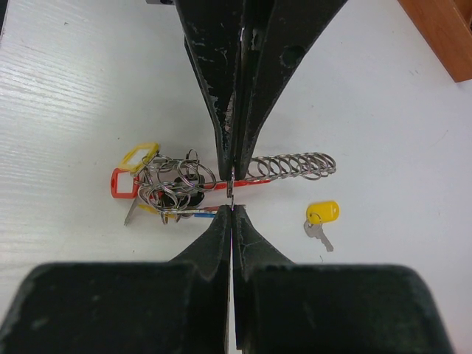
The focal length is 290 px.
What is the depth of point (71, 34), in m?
0.204
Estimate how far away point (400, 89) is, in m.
0.390
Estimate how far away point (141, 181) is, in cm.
17.8
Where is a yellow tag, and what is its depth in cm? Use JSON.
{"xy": [320, 213], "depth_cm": 30.9}
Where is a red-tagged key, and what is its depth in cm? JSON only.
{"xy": [123, 188], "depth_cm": 20.2}
